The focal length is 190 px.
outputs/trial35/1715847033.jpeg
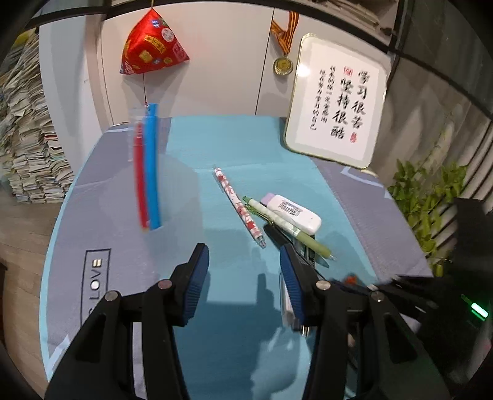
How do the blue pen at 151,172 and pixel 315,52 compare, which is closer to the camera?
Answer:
the blue pen at 151,172
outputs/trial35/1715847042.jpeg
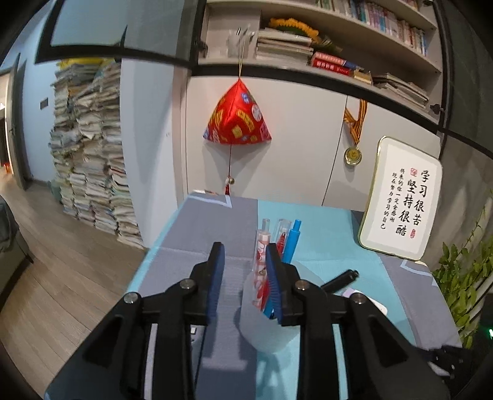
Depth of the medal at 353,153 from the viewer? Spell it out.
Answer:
fifty-six centimetres
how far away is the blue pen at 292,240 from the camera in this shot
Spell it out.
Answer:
seventeen centimetres
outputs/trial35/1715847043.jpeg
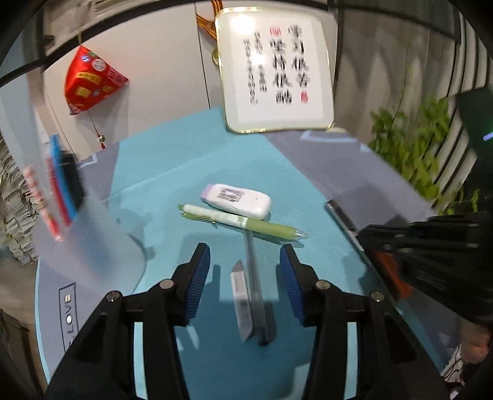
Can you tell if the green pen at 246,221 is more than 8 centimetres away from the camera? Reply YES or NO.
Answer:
YES
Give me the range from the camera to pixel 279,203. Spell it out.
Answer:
twenty centimetres
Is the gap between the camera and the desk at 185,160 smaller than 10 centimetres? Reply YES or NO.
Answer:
NO
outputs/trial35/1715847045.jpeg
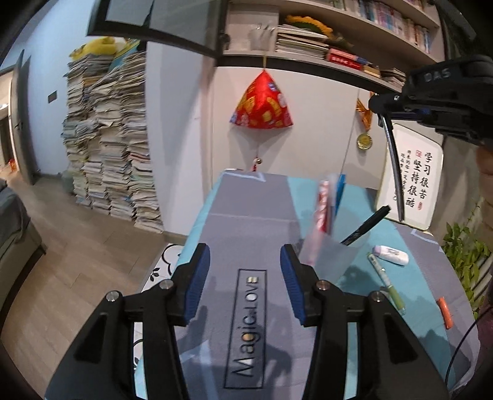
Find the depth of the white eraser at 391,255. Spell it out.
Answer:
twenty-five centimetres
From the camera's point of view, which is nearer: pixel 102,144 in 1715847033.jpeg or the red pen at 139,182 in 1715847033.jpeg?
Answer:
the red pen at 139,182 in 1715847033.jpeg
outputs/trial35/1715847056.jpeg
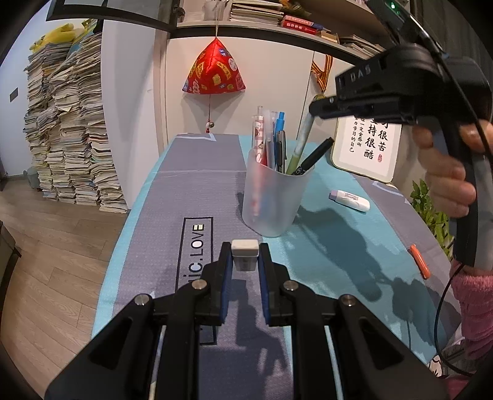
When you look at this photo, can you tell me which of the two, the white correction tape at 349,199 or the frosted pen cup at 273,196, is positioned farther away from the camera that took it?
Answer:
the white correction tape
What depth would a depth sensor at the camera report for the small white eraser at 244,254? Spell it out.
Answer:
twelve centimetres
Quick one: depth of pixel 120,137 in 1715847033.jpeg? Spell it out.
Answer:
thirty-one centimetres
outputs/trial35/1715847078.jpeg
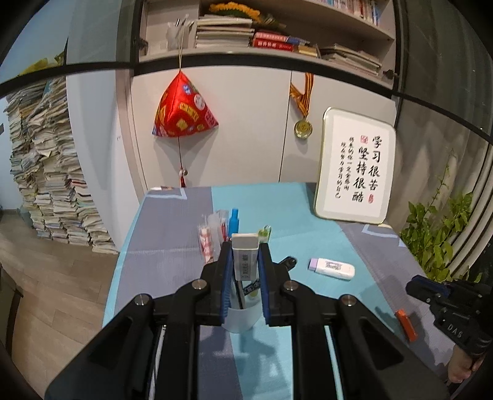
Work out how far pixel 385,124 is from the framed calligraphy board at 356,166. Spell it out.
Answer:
fourteen centimetres
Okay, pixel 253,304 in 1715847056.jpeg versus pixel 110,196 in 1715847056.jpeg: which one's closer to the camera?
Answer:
pixel 253,304 in 1715847056.jpeg
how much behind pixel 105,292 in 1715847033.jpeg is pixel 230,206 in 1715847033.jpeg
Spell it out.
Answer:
ten centimetres
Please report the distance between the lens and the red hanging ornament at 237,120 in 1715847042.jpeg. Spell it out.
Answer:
forty-three centimetres
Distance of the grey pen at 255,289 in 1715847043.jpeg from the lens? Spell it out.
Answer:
fourteen centimetres
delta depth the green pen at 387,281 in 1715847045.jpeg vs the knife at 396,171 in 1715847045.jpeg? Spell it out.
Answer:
ten centimetres
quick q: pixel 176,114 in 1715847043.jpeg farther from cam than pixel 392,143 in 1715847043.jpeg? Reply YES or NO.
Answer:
YES
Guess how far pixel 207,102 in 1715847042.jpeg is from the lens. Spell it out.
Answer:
fifty-four centimetres
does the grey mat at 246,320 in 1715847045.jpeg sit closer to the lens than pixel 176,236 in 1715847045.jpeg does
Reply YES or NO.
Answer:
YES
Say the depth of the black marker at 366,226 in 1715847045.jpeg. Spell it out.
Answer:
eighteen centimetres
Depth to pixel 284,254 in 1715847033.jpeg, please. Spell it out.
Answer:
eleven centimetres
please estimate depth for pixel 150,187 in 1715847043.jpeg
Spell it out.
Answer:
twenty-three centimetres
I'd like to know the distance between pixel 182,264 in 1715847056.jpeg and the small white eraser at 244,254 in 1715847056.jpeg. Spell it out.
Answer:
eleven centimetres
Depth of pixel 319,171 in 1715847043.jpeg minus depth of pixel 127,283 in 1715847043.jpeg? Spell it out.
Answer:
ten centimetres
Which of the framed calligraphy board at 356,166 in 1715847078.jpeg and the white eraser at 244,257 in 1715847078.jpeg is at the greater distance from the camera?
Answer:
the framed calligraphy board
